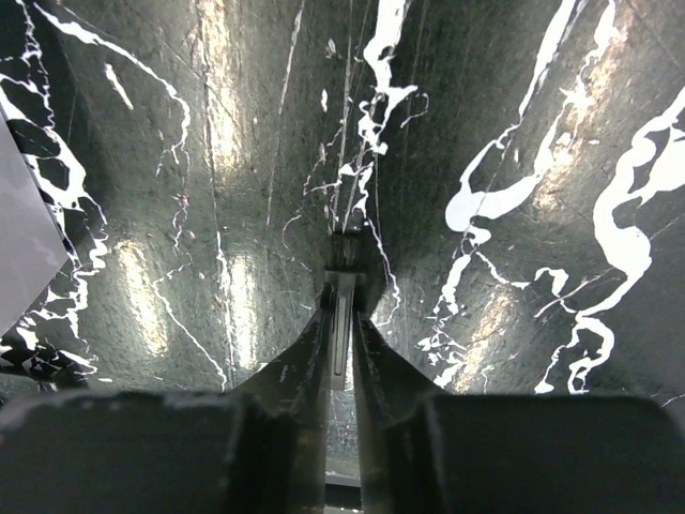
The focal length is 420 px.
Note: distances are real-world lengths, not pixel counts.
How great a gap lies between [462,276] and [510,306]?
0.071 ft

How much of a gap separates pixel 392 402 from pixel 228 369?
12.3cm

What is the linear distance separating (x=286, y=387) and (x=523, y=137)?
8.2 cm

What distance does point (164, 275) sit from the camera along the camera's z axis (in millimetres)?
145

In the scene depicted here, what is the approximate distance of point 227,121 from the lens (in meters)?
0.108

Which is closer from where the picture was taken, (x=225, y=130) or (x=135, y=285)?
(x=225, y=130)

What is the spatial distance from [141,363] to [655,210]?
0.194 metres

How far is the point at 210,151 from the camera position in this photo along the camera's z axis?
113 millimetres

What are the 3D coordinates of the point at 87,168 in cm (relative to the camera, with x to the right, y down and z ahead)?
(-7.5, -2.7, 12.0)

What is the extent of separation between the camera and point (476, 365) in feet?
0.531

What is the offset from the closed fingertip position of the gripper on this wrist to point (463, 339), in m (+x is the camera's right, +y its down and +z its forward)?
(0.045, 0.009, 0.004)

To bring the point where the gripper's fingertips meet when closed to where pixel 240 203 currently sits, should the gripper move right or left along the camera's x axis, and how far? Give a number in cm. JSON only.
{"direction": "left", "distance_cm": 3.0}

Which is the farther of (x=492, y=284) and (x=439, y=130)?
(x=492, y=284)

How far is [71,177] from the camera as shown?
0.401 ft

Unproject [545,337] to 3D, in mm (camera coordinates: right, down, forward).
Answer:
(71, 27, 149)

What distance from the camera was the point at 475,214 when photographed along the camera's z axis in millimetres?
119

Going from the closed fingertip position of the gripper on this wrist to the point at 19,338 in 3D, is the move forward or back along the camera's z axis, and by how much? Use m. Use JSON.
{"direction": "forward", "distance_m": 0.027}

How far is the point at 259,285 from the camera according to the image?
14.4 cm

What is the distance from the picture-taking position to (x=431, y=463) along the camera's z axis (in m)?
0.045

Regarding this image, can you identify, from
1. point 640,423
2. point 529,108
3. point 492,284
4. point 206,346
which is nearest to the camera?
point 640,423

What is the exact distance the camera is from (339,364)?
0.515ft

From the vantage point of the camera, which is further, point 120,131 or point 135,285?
point 135,285

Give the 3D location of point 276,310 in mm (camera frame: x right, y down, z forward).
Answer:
(-25, 17, 151)

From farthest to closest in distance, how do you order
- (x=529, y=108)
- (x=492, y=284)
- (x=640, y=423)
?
(x=492, y=284) → (x=529, y=108) → (x=640, y=423)

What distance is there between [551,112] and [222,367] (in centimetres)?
15.1

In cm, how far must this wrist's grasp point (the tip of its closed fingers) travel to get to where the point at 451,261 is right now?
4.3

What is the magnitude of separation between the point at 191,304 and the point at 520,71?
12.8 centimetres
